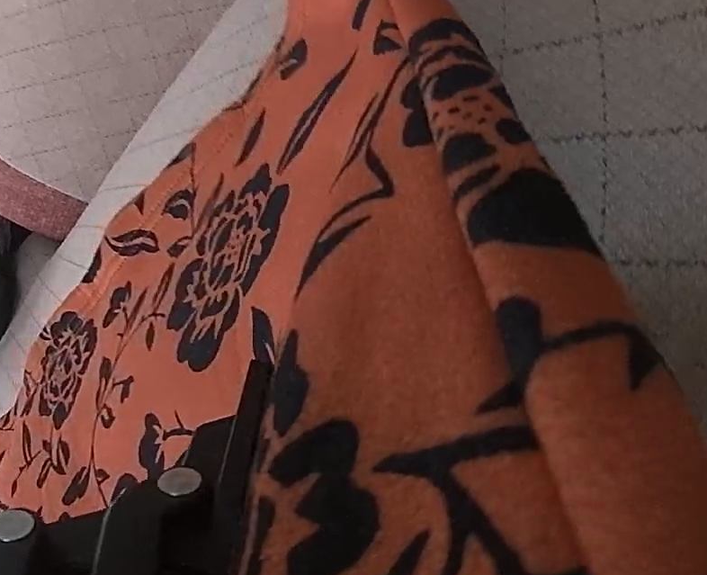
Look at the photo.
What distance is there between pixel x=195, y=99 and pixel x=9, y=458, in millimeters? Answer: 273
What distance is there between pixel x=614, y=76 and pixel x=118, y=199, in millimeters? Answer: 351
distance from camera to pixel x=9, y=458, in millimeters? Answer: 311
